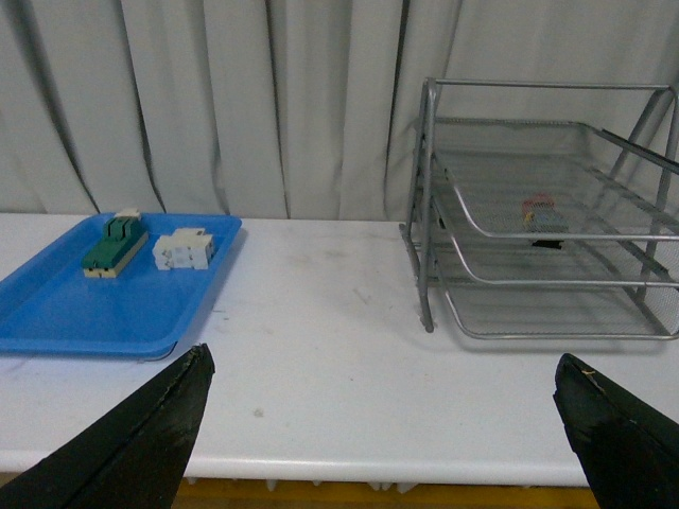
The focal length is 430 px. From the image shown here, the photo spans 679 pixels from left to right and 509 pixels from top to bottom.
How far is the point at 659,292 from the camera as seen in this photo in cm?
54.2

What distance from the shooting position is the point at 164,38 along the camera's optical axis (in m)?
0.578

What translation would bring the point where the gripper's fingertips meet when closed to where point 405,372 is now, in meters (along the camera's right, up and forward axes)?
(0.061, -0.096, 0.342)

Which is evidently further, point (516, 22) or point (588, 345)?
point (516, 22)

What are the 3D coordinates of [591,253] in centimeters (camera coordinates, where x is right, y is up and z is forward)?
(37.5, 1.0, 62.5)

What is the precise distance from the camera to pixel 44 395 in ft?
1.353

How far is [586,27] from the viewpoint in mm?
566

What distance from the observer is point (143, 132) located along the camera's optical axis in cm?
67.0

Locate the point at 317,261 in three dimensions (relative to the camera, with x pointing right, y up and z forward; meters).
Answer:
(-0.032, -0.001, 0.635)

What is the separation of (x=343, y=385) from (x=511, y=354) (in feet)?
0.631

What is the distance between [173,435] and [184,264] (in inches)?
22.03

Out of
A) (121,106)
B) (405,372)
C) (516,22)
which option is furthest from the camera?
(121,106)

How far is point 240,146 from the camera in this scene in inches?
26.26

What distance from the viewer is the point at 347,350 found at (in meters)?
0.471

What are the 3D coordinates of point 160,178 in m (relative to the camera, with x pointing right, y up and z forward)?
(-0.296, 0.136, 0.699)

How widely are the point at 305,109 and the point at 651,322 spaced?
54.2 cm

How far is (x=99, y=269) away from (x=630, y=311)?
27.65 inches

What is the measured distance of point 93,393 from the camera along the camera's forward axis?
16.31 inches

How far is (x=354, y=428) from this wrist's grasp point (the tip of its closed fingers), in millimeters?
311

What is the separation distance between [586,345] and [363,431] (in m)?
0.287

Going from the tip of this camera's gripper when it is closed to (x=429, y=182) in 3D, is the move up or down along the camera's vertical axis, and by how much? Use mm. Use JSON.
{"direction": "up", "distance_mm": 110}

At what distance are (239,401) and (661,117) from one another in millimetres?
635

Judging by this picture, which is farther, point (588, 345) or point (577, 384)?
point (588, 345)

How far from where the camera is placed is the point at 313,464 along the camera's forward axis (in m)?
0.353

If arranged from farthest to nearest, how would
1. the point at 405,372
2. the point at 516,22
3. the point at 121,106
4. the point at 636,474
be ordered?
the point at 121,106 → the point at 516,22 → the point at 405,372 → the point at 636,474

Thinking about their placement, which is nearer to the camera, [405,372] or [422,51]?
[405,372]

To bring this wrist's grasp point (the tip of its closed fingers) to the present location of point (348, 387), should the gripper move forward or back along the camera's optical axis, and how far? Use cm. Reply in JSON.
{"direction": "forward", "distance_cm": 32.3}
